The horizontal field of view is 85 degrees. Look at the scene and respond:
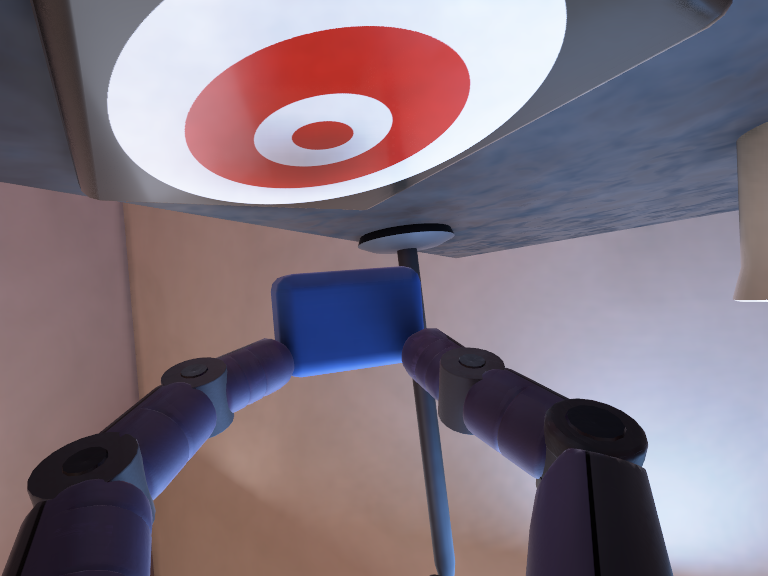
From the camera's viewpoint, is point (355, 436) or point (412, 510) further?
point (355, 436)

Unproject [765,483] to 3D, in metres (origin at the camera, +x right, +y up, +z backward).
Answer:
(0.680, -0.348, -0.740)

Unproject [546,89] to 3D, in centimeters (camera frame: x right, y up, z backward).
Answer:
(4.8, 5.8, -12.2)

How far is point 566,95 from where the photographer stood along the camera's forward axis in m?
0.13

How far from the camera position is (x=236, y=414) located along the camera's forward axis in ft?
4.52

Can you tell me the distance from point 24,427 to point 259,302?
0.84 meters

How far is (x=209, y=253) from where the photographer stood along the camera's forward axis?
56.43 inches

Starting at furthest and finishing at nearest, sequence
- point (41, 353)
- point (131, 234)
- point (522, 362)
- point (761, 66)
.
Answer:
1. point (131, 234)
2. point (41, 353)
3. point (522, 362)
4. point (761, 66)

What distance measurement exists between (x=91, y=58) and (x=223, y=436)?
1.51 meters

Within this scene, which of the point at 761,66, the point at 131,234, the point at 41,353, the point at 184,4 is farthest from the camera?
the point at 131,234

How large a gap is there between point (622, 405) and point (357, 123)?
3.007 ft

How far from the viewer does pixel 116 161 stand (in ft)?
0.45

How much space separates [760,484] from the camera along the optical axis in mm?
744

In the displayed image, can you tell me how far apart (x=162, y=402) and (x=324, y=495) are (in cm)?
125.7

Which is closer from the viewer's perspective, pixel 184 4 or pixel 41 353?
pixel 184 4

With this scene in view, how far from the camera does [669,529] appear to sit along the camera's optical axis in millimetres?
809

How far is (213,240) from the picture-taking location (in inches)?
56.03

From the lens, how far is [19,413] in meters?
1.31

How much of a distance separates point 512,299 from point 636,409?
0.33 metres

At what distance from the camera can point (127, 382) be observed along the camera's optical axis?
1604 millimetres

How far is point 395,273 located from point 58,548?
104mm

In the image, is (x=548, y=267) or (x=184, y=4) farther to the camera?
(x=548, y=267)

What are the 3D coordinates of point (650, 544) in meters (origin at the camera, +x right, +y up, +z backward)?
(0.039, -0.038, -0.062)
